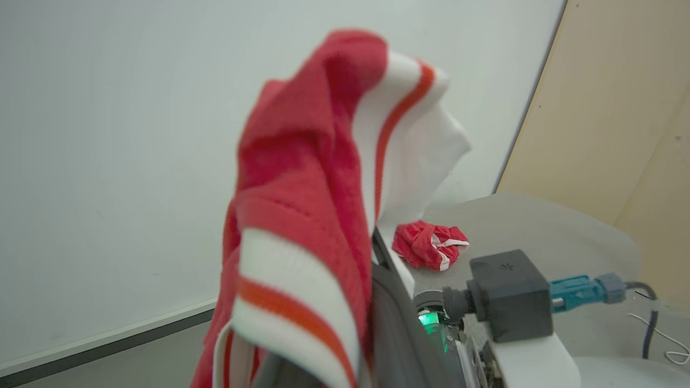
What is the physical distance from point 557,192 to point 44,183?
189.2 centimetres

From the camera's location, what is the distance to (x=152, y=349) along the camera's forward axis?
2.128 feet

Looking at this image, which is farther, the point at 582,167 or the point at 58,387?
the point at 582,167

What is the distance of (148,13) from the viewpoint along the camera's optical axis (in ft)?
1.514

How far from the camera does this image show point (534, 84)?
4.991ft

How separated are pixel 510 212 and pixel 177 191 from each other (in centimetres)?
92.0

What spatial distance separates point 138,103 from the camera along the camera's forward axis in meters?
0.497

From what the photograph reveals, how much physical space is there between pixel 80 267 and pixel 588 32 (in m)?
1.981

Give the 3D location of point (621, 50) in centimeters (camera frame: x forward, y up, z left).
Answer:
(116.1, 62.3, -119.5)

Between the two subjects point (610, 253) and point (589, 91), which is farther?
point (589, 91)

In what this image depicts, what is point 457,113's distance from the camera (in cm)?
113.5

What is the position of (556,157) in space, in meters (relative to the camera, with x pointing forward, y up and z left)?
(1.395, 0.188, -1.074)

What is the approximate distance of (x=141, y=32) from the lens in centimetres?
46.5

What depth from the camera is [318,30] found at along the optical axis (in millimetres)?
662

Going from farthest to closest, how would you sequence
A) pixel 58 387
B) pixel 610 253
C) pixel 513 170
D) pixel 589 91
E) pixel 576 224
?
pixel 513 170, pixel 589 91, pixel 576 224, pixel 610 253, pixel 58 387

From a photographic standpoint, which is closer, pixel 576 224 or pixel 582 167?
pixel 576 224

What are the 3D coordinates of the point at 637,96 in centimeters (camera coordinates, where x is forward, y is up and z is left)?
(114.6, 42.3, -125.7)

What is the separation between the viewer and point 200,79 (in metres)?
0.547

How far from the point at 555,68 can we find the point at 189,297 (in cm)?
179.4

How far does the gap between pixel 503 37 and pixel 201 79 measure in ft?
3.966

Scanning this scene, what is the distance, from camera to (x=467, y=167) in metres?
1.322

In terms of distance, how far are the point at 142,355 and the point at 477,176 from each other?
1.508 metres

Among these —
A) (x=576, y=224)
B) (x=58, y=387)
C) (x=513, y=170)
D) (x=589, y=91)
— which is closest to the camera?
(x=58, y=387)
